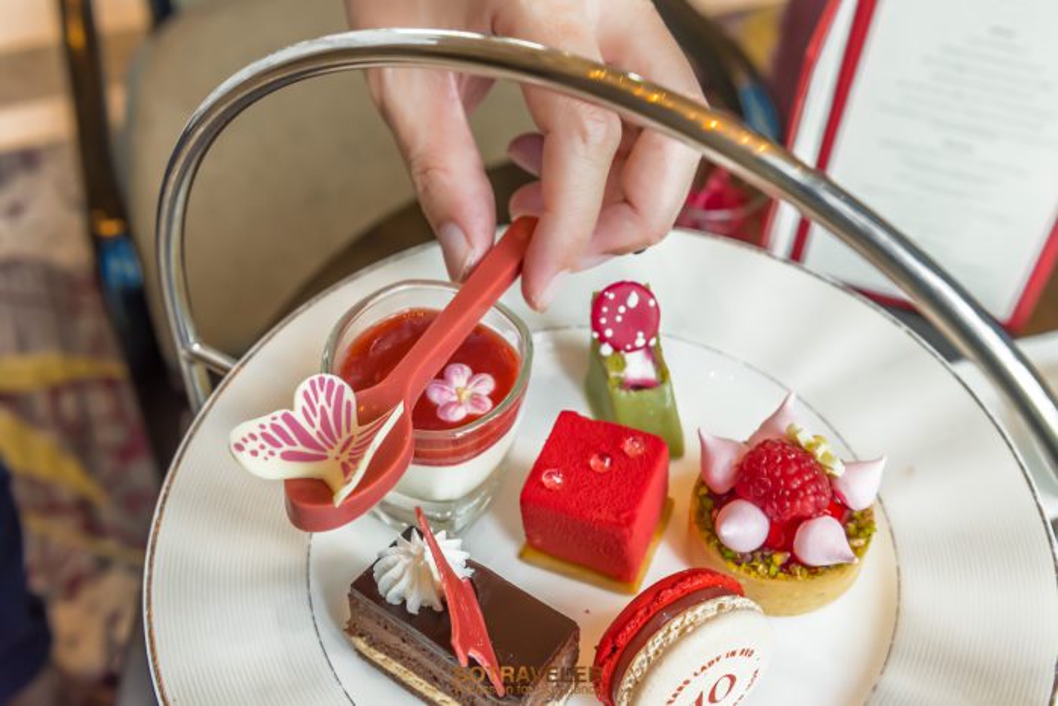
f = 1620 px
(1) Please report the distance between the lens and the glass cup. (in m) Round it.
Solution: About 0.43 meters from the camera.
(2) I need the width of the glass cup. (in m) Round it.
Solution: roughly 0.06 meters
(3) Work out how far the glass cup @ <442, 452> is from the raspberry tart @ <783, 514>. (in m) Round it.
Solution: Roughly 0.09 meters.
